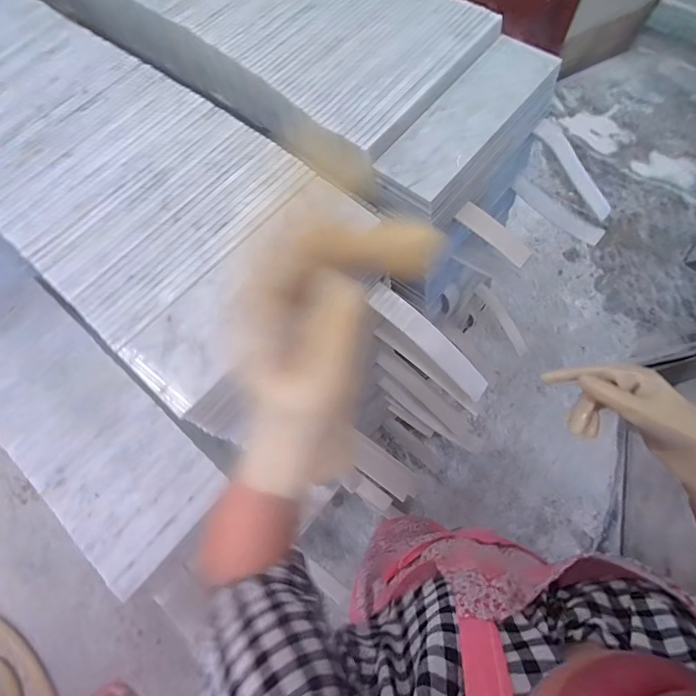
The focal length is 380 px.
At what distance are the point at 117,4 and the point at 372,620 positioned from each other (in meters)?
1.006

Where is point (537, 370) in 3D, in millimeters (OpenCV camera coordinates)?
(668, 80, 1340)

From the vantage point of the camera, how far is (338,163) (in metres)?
0.565

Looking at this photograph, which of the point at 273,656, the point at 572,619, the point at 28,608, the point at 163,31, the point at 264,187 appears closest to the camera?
the point at 273,656

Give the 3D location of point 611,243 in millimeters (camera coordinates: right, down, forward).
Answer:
(1047, -414, 1510)

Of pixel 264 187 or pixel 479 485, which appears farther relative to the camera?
pixel 479 485

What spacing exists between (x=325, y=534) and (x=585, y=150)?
193.1 cm

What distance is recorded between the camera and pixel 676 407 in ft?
1.201

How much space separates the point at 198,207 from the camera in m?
0.461

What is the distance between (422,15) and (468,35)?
7.7cm

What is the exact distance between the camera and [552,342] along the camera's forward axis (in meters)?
1.394

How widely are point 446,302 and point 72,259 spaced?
0.628 m

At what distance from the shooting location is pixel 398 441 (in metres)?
1.263

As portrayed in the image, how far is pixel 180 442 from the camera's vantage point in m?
0.888

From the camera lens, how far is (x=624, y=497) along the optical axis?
45.91 inches

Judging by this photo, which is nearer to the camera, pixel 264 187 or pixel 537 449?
pixel 264 187

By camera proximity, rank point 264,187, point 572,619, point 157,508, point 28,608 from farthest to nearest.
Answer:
point 28,608 → point 157,508 → point 264,187 → point 572,619

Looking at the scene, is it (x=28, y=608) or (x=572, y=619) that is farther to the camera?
(x=28, y=608)

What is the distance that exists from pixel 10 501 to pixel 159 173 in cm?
145.2

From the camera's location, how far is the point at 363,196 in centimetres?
58.9

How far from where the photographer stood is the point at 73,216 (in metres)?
0.462

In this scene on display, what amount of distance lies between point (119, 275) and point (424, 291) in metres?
0.472

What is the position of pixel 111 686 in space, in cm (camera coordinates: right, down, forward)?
(-66.7, 95.7, 107.4)
